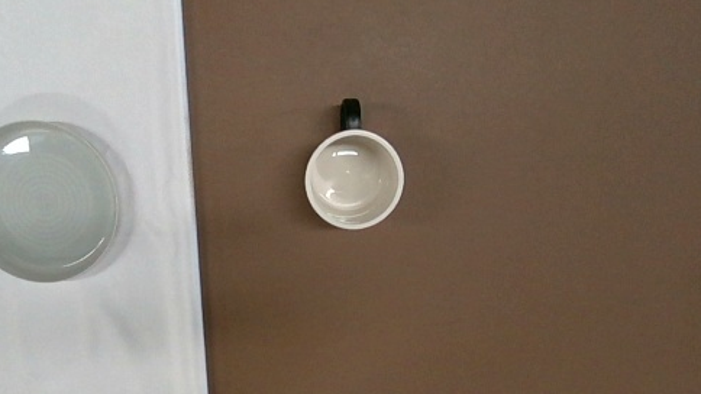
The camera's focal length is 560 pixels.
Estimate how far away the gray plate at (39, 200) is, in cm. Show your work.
Actual size ≈ 18.2 cm
Edges: (41, 122), (41, 281)
Size in pixels = 281 - 122 = 159 px
Distance = focal length × actual size / size in pixels = 560 × 18.2 / 159 = 64.1 cm
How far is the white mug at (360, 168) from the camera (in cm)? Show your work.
Actual size ≈ 10.5 cm
Edges: (329, 222), (379, 136)
Size in pixels = √((379 - 329)² + (222 - 136)²) = 99 px
Distance = focal length × actual size / size in pixels = 560 × 10.5 / 99 = 59.4 cm
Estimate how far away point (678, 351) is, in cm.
64.2
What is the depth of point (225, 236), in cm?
64.3
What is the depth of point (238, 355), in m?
0.675
